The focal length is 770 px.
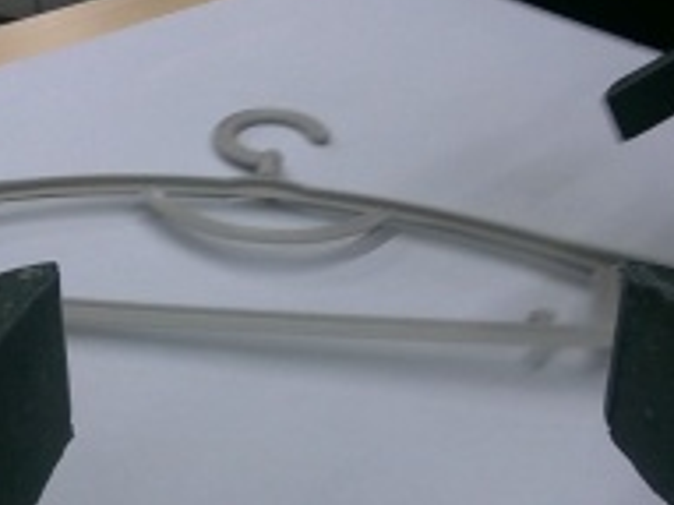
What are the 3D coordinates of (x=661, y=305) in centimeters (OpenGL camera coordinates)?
(3.9, -0.6, -9.5)

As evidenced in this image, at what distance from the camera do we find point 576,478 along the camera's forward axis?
0.925ft

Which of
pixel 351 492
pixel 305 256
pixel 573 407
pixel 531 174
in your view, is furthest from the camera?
pixel 531 174

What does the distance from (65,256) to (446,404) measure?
175 mm

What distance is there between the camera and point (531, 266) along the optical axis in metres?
0.373

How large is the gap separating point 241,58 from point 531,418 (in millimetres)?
308

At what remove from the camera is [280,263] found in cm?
34.9

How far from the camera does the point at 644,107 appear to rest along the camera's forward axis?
0.327 metres

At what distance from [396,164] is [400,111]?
60 mm

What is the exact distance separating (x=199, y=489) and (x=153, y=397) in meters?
0.043

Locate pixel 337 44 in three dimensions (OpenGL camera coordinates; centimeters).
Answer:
(-0.1, 14.4, -53.2)

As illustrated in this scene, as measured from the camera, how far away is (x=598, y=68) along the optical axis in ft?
1.824

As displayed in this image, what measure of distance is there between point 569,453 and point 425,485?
59mm

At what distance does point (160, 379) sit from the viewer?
0.287 meters

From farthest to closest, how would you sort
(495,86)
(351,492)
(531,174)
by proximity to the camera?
1. (495,86)
2. (531,174)
3. (351,492)

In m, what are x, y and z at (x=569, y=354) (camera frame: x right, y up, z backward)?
(0.097, -0.043, -0.330)

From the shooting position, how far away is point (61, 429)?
0.313ft

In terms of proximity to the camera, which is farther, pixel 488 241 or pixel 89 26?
pixel 89 26

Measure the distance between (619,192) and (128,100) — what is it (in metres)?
0.282

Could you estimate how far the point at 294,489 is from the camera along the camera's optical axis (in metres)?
0.260

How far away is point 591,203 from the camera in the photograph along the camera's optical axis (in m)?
0.422

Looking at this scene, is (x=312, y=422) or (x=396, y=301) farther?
(x=396, y=301)

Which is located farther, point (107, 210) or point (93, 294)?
point (107, 210)
